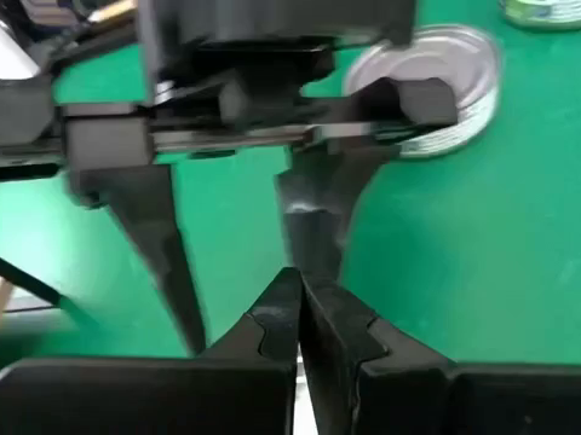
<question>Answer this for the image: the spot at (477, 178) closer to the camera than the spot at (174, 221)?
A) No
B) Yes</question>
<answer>A</answer>
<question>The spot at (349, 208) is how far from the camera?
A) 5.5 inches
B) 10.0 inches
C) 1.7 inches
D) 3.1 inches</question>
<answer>A</answer>
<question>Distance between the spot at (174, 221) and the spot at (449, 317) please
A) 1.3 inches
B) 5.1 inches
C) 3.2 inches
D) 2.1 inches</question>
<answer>B</answer>
